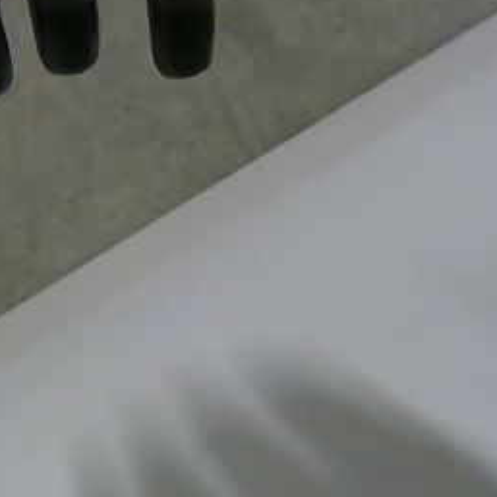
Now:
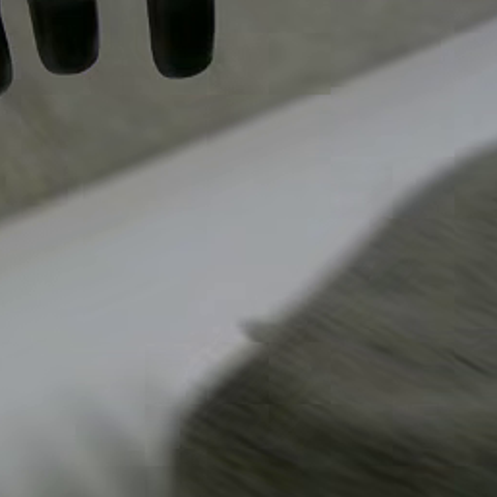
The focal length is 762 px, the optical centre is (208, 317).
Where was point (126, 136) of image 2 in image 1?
[357, 56]
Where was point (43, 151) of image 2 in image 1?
[272, 87]
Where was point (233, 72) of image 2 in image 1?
out of view
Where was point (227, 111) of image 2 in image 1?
[465, 10]
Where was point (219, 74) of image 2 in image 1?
out of view
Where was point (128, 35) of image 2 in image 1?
out of view
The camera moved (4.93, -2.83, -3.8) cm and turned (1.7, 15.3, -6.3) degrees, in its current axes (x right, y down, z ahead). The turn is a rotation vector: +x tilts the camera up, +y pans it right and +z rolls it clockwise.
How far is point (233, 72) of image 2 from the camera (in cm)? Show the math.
In image 1: out of view, so can't triangulate
Estimated depth ≈ 72.4 cm
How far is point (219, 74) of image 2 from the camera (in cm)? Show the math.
In image 1: out of view, so can't triangulate
Estimated depth ≈ 71.7 cm
